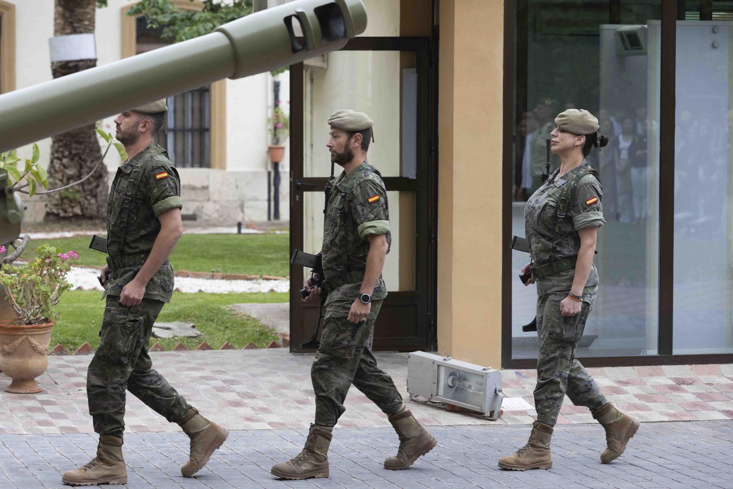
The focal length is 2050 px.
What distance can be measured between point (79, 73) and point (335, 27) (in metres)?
0.58

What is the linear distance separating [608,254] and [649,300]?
0.50 meters

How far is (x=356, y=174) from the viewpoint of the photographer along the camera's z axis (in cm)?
1081

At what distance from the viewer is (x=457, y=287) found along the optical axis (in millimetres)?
15445

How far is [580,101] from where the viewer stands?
16.5 meters

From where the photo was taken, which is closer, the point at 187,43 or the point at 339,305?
the point at 187,43

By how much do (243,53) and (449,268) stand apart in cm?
1119

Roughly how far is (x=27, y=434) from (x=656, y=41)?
6.74m

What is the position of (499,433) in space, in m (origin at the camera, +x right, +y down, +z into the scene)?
(0.83, 1.18, 12.84)

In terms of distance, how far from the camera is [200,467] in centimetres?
1044

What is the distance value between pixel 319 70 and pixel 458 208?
8.97 ft

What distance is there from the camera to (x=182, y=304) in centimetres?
2206

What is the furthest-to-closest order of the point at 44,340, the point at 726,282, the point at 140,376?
the point at 726,282
the point at 44,340
the point at 140,376

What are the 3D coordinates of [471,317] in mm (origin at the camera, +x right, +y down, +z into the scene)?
(791, 554, 15523)

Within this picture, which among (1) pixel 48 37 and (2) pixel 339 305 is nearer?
(2) pixel 339 305

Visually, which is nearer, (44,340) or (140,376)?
(140,376)

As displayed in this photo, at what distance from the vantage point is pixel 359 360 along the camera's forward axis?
10812mm

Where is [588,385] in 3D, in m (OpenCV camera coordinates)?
(1.23, 0.78, 11.38)

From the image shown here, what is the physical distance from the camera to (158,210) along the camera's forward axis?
32.6 feet

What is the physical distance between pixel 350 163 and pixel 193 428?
1629 mm

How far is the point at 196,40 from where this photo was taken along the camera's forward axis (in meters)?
4.50

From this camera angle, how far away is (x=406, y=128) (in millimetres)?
17234

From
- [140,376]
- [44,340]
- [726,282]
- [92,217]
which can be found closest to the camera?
[140,376]
